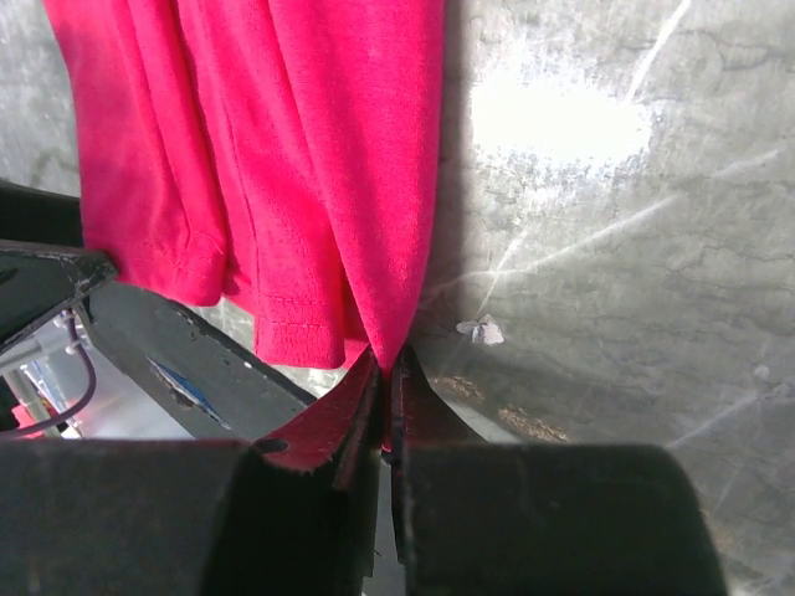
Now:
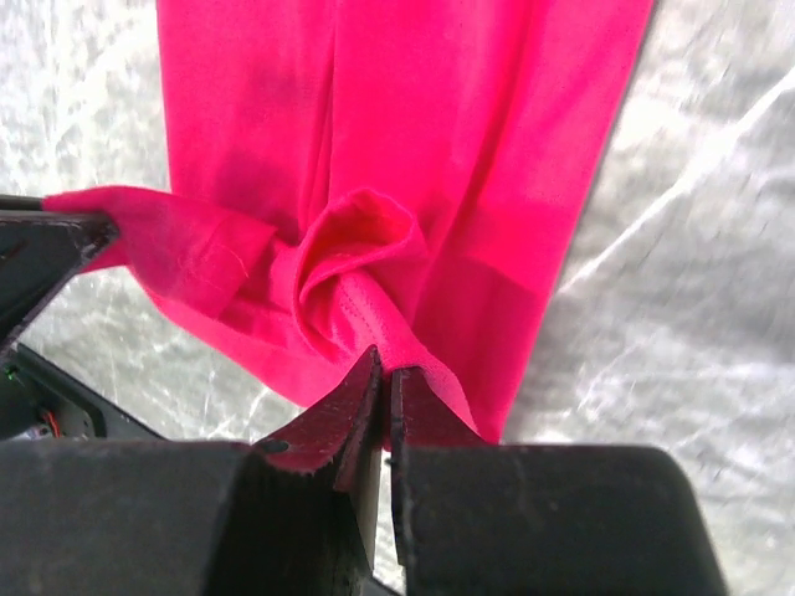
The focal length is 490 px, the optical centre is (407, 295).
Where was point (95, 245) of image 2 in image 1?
moved
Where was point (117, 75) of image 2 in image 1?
out of view
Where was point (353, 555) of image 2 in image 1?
on the gripper
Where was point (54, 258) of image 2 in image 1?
moved
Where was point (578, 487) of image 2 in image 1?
on the gripper
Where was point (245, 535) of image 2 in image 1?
on the gripper
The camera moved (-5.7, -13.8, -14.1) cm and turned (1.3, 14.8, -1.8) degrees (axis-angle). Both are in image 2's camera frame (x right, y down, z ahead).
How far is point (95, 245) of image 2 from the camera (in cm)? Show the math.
Same point in image 1: it moved, so can't triangulate
Estimated depth: about 20.6 cm
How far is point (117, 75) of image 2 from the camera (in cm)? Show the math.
Same point in image 1: out of view, so can't triangulate
Estimated depth: about 25.5 cm
